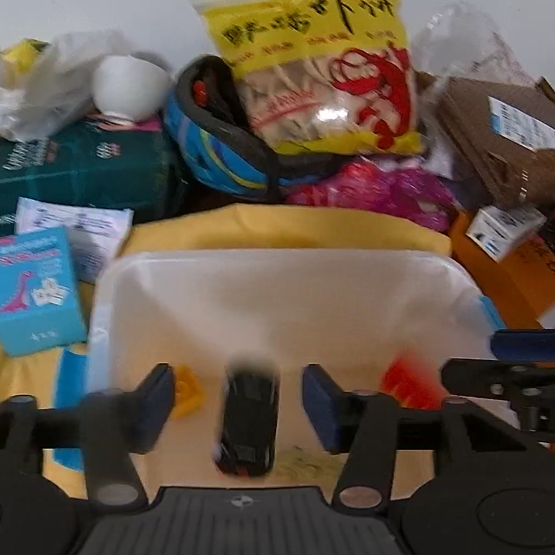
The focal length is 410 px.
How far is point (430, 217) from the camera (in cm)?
46.4
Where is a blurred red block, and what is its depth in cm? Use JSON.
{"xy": [409, 380], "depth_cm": 33.8}
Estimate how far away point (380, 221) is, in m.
0.430
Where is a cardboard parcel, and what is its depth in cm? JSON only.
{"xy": [520, 138], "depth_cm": 40.0}
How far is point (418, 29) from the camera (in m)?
0.451
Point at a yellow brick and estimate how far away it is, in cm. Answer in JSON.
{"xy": [190, 388], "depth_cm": 34.3}
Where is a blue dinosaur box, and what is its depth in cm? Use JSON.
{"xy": [37, 292], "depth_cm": 32.4}
